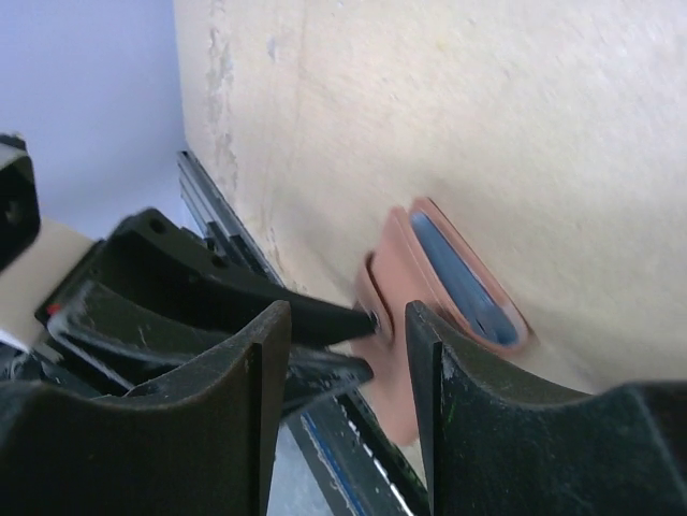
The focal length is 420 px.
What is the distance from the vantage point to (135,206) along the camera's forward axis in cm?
66.6

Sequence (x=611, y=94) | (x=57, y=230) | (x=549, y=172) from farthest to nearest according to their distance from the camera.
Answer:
(x=57, y=230)
(x=549, y=172)
(x=611, y=94)

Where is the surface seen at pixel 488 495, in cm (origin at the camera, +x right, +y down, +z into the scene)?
(2.3, 3.8, 6.8)

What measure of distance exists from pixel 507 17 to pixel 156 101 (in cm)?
59.0

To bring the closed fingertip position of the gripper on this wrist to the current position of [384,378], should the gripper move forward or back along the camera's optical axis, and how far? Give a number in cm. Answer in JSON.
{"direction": "forward", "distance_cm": 5.4}

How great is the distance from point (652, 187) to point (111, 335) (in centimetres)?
17.4

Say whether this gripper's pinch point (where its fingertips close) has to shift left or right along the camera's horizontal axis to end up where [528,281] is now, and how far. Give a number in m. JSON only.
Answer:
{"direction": "right", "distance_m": 0.063}

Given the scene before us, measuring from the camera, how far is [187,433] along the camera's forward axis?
0.188 ft

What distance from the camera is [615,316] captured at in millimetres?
121

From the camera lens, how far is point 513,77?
0.444 feet

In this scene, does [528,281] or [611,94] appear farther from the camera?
[528,281]

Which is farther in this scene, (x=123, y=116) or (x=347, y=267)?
(x=123, y=116)

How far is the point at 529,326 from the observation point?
0.488 ft

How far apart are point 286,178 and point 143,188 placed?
445 millimetres

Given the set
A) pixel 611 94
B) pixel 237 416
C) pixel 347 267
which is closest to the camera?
pixel 237 416

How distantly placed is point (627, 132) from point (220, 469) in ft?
0.405

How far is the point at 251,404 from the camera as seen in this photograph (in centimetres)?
9.1

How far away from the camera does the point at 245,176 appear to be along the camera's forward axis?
0.403 m

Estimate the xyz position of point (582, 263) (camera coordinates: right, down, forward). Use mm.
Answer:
(70, 0, 127)

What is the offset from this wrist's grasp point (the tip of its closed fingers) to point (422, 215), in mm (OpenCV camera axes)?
(32, -36, 29)

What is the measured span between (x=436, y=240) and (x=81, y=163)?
24.19 inches

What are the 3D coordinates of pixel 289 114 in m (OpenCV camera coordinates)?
(-0.042, -0.102, 0.289)

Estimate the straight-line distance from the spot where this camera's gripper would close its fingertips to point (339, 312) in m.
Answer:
0.051

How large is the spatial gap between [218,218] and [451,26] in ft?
1.384

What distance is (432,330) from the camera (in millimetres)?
111

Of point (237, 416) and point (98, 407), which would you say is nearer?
point (98, 407)

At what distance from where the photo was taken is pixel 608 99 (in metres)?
0.112
